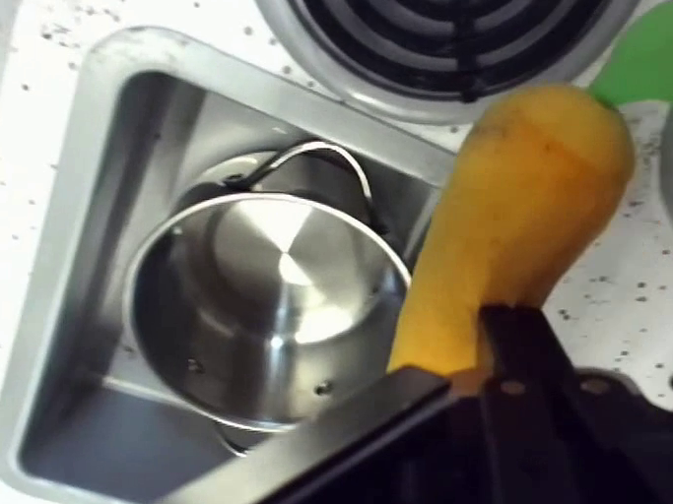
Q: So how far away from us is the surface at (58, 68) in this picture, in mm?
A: around 254 mm
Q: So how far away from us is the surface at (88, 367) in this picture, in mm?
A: around 378 mm
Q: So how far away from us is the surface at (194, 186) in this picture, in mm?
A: around 316 mm
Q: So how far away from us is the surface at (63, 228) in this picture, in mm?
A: around 281 mm
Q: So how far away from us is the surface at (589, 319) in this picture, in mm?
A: around 306 mm
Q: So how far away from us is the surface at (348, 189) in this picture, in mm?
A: around 287 mm
